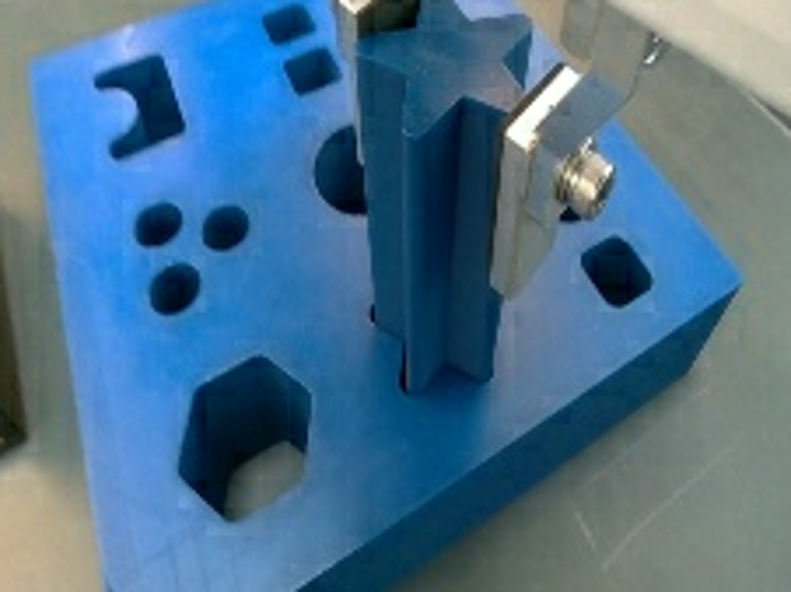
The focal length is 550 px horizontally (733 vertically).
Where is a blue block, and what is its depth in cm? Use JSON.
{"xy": [218, 306], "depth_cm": 19.2}
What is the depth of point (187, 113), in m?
0.243
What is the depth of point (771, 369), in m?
0.251
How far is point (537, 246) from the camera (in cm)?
12.5
